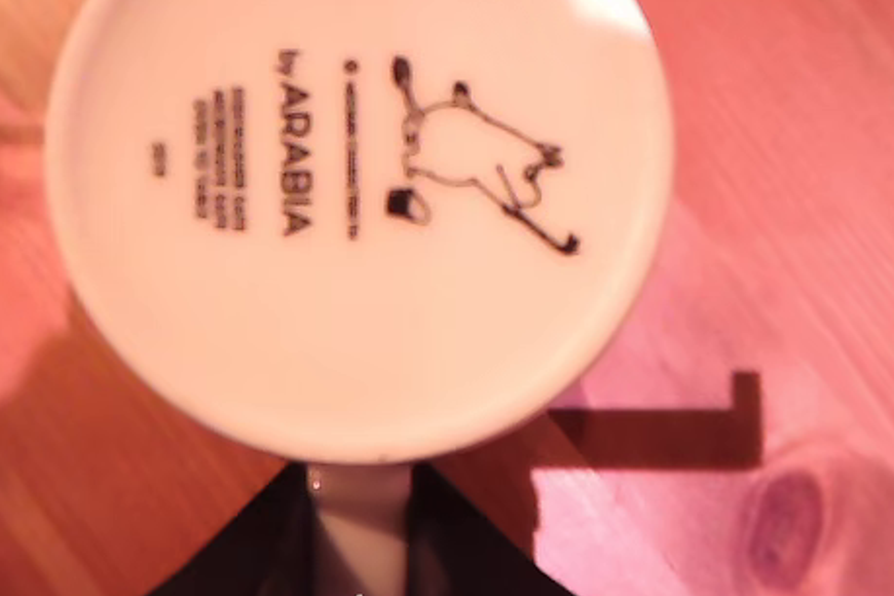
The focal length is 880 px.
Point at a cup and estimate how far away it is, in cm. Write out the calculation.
Pixel: (359, 147)
Opposite edges: (72, 33), (579, 374)
Apparent size = sqrt((579 - 72)**2 + (374 - 33)**2) = 611 px
Real size ~ 6.6 cm
Distance from the camera = focal length * real size / apparent size = 880 * 6.6 / 611 = 9.5 cm
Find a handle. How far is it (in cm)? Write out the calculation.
Pixel: (359, 501)
Opposite edges: (316, 562), (406, 562)
Apparent size = 406 - 316 = 90 px
Real size ~ 1.1 cm
Distance from the camera = focal length * real size / apparent size = 880 * 1.1 / 90 = 10.8 cm
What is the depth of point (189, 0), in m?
0.10
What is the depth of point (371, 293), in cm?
9.5
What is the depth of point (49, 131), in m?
0.10
